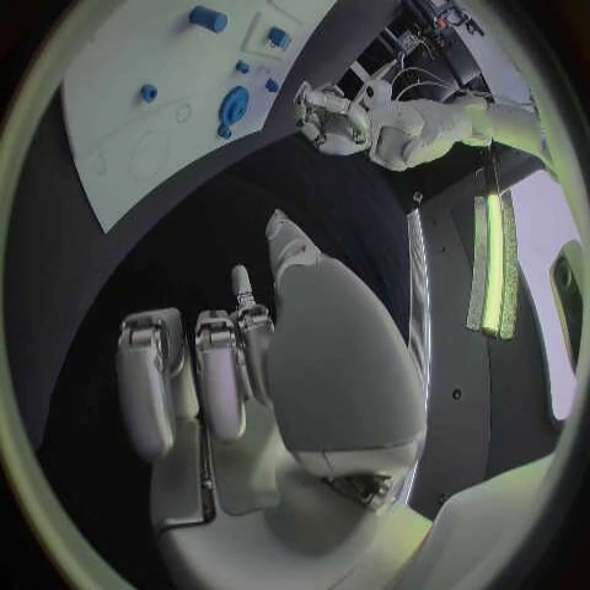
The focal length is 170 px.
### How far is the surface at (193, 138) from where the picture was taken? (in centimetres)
Maybe 19.4 centimetres.

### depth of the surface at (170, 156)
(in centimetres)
I'd say 17.7 centimetres.

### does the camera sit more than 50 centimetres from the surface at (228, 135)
no

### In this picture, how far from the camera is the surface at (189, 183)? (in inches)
11.5 inches or so.

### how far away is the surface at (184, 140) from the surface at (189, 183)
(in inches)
~4.9 inches

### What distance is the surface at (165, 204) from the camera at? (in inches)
10.1 inches.

